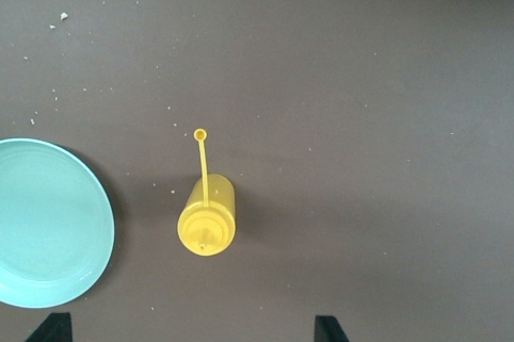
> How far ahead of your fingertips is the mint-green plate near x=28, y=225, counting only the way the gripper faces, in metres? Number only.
0.321
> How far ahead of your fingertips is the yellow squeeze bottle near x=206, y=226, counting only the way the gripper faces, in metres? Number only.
0.170
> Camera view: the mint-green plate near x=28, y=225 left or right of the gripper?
left
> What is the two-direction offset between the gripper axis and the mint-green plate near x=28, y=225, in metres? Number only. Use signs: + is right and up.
[-0.218, -0.037]
